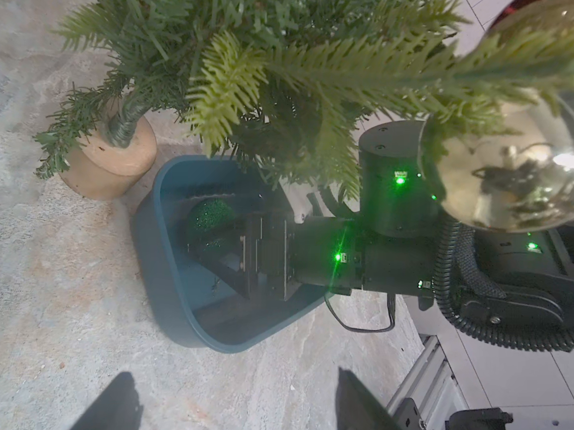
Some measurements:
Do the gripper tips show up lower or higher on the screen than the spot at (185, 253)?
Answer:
lower
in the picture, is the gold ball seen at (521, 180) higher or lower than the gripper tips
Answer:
higher
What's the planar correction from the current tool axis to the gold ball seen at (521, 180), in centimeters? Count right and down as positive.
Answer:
(8.8, -4.3)
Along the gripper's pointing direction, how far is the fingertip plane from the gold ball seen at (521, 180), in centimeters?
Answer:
3.2
